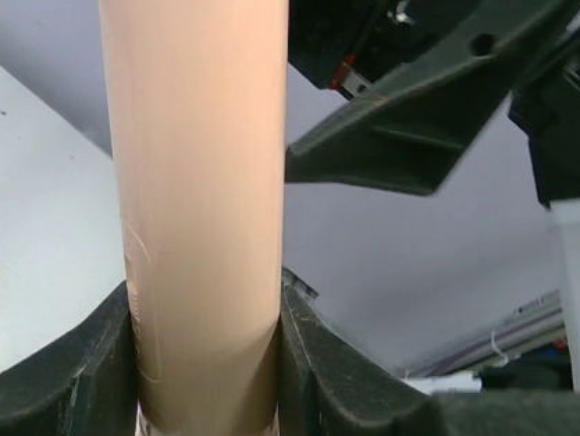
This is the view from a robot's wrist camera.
The distance from the camera to the surface at [548, 367] is 17.7 inches.
The distance from the camera to the surface at [551, 159] is 12.0 inches.
The distance from the camera to the surface at [246, 123] is 3.8 inches.
The distance from the camera to the surface at [198, 92] is 3.5 inches.
The distance from the camera to the surface at [466, 13] is 8.7 inches.
The distance from the camera to the surface at [320, 294] is 35.1 inches.
From the lens, the surface at [177, 336] is about 4.2 inches away.
The surface at [548, 367] and the surface at [320, 294] sit about 18.5 inches from each other.
